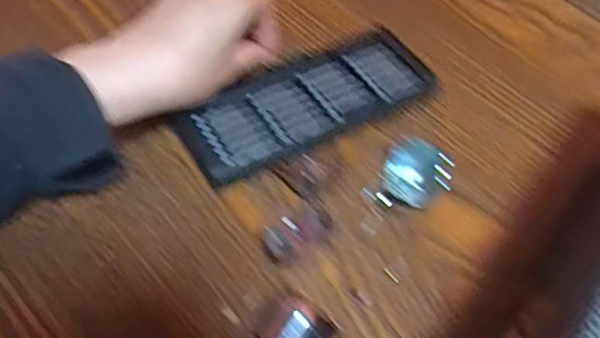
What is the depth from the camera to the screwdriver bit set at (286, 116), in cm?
34.2
